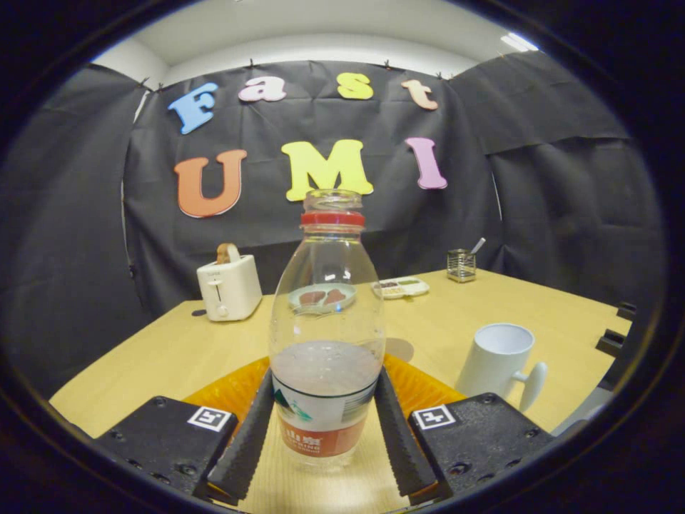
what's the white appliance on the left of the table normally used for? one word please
toasting
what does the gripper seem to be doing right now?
gripping a clear plastic bottle
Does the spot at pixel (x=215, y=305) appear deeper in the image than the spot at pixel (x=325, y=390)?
yes
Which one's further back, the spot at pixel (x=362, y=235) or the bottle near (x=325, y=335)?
the spot at pixel (x=362, y=235)
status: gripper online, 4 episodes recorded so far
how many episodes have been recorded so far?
4 episodes
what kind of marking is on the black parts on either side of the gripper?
each one has a square black and white tag on it.
